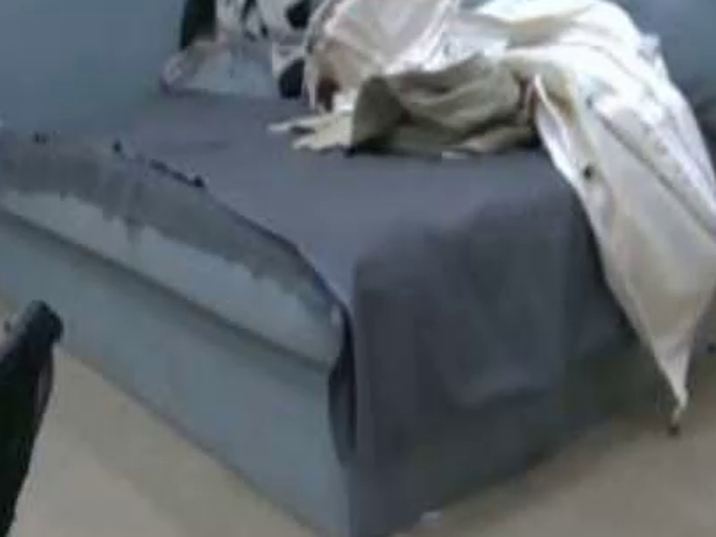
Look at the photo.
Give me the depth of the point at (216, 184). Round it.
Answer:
Close to 102 cm.
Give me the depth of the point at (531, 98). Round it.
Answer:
Close to 110 cm.
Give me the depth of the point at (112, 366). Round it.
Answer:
Close to 135 cm.
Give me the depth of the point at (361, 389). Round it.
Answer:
Close to 81 cm.
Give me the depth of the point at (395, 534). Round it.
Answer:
Close to 95 cm.
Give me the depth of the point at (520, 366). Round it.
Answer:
Close to 95 cm.
